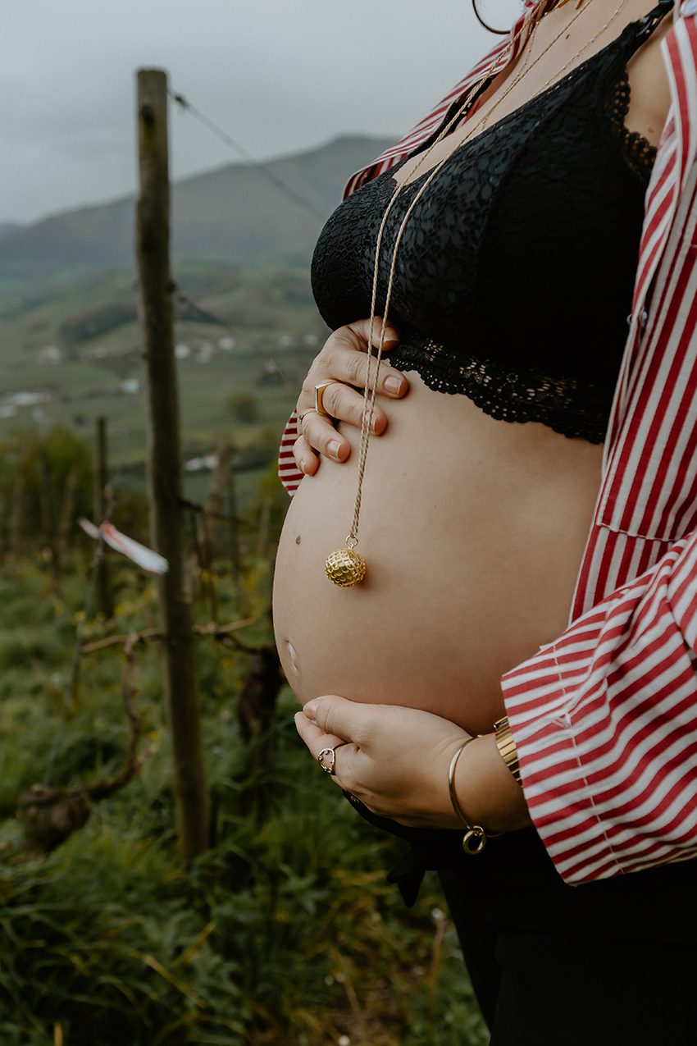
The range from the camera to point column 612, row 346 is 77.8 centimeters.
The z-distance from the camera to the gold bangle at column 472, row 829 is 78.3 centimeters.
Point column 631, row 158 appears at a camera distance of 74.0 centimeters.
